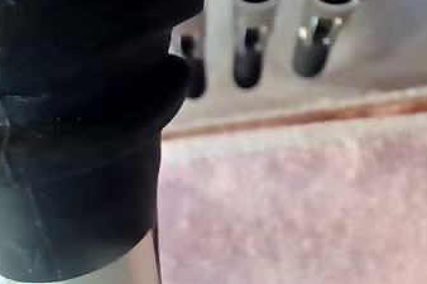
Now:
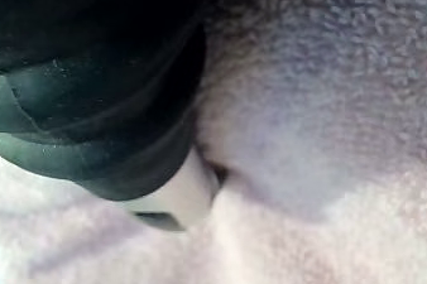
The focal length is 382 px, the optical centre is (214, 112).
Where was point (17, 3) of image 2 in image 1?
on the gripper
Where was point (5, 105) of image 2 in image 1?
on the gripper
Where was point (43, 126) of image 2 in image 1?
on the gripper
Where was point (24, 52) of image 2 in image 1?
on the gripper
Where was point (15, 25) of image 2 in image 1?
on the gripper
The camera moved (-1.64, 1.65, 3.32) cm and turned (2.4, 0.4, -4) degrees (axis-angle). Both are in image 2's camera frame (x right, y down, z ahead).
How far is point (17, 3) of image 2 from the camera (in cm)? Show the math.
Same point in image 1: it moves with the camera, so can't triangulate
Depth: about 4.6 cm
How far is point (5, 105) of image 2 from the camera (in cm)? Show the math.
Same point in image 1: it moves with the camera, so can't triangulate
Depth: about 5.8 cm
